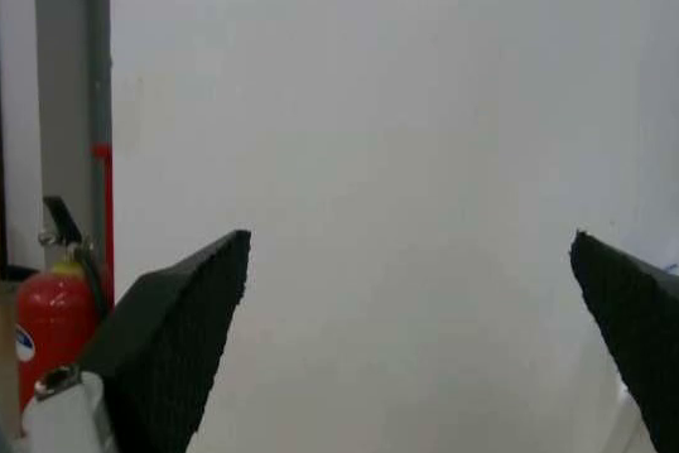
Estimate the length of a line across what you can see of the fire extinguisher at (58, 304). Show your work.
Real size ≈ 13.3 cm
Edge pixels: (17, 304), (106, 304)
Apparent size = 106 - 17 = 89 px
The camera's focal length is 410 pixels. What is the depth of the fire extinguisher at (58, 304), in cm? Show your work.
Depth = focal length · real size / apparent size = 410 · 13.3 / 89 = 61.3 cm
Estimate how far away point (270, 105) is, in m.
0.522
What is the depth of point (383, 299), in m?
0.514
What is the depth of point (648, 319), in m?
0.095
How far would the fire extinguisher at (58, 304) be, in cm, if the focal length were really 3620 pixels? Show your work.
Depth = focal length · real size / apparent size = 3620 · 13.3 / 89 = 541.0 cm
